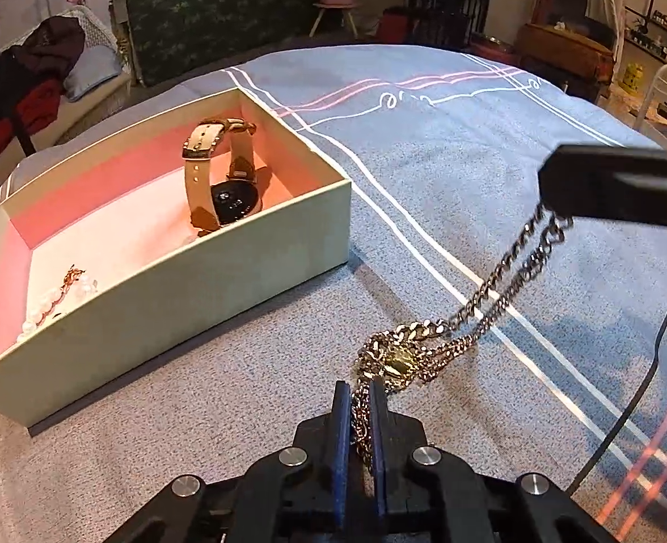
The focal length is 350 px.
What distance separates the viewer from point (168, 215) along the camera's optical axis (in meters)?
0.198

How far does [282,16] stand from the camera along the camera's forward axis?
214.2 cm

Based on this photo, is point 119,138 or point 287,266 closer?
point 287,266

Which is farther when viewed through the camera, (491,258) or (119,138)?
(119,138)

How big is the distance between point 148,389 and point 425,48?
511mm

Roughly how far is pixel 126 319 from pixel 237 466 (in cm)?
6.6

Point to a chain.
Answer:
(497, 287)

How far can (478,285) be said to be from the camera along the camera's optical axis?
15.6 centimetres

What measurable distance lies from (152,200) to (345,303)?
15.3cm

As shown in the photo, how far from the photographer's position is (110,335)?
0.111m

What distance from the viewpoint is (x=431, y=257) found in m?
0.169

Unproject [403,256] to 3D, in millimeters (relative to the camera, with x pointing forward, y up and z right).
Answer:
(170, 8, 35)

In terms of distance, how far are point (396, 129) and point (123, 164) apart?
20.3 centimetres

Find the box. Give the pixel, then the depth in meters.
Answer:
[163, 282], 0.112 meters

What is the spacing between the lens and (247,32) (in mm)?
2050

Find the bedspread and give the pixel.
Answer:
(475, 157)

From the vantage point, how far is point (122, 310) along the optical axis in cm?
10.8

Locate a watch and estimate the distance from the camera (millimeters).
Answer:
(225, 179), 218 millimeters

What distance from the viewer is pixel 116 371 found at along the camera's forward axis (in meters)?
0.123

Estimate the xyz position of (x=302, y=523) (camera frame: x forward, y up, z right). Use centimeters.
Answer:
(6.0, -5.3, -0.8)

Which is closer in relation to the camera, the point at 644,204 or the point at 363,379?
the point at 644,204
